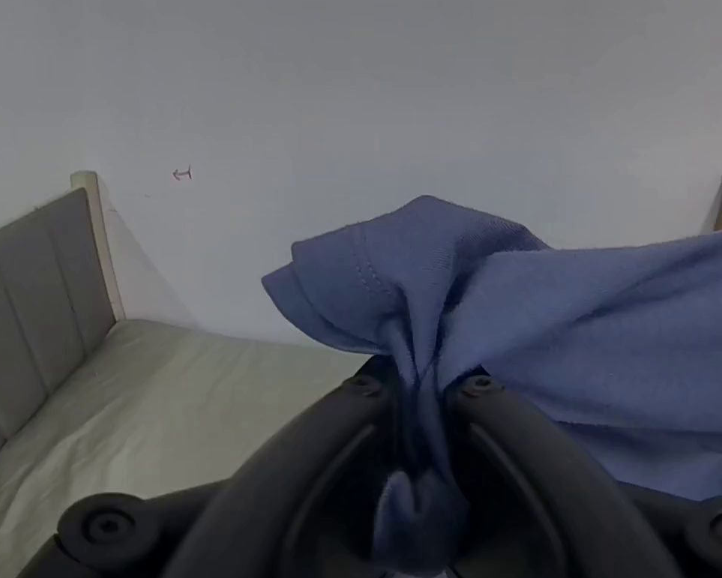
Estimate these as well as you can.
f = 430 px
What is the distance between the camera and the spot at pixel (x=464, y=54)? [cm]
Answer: 68.7 cm
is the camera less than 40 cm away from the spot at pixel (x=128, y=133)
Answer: no
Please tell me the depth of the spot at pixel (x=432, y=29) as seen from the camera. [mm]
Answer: 671 mm
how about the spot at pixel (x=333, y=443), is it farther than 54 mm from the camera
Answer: yes
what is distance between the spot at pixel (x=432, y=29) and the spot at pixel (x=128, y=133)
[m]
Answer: 0.719 m
